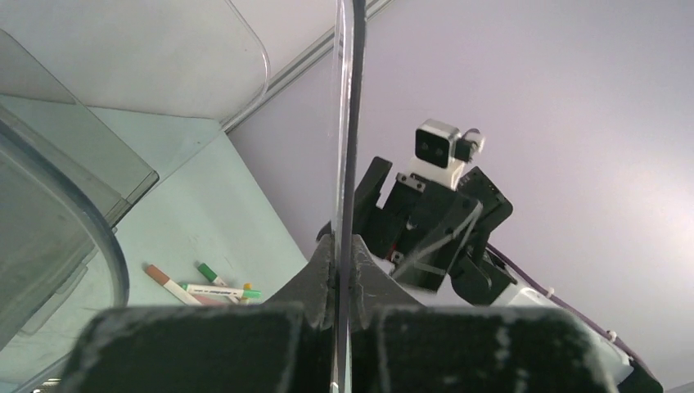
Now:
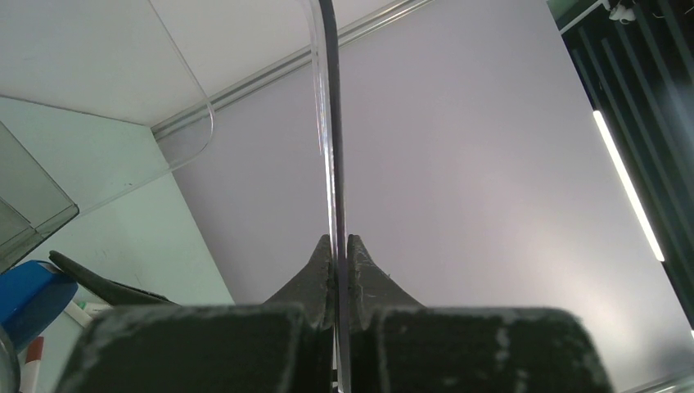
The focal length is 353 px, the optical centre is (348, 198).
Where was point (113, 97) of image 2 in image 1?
[181, 91]
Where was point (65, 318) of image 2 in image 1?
[167, 296]
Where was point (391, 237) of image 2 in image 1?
hidden
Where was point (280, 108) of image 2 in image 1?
[336, 80]
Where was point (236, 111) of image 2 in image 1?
[294, 91]
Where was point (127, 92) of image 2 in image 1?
[192, 85]
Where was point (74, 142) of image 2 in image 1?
[154, 138]
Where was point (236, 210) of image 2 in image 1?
[308, 190]
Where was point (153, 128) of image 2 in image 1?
[220, 121]
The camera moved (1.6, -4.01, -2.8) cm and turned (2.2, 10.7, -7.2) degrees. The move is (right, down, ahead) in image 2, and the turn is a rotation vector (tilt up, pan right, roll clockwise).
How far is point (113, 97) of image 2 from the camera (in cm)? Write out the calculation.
Match in image 1: (181, 91)
Lens distortion: small
With the camera's turn undone = (181, 91) rotated by (-2.2, -10.7, 7.2) degrees = (111, 68)
Disparity in y = 68 - 97 = -29 px
Pixels from centre = 68 - 198 = -130 px
Depth = (focal length · move down - pixels from centre · move ahead) / disparity = (353 · (-4.01) - (-130) · (-2.8)) / (-29) = (-1415.53 - 364) / (-29) = -1779.53 / (-29) = 61.4 cm
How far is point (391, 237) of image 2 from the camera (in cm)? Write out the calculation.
Match in image 1: hidden, so can't triangulate
Depth by eye ≈ 83.2 cm
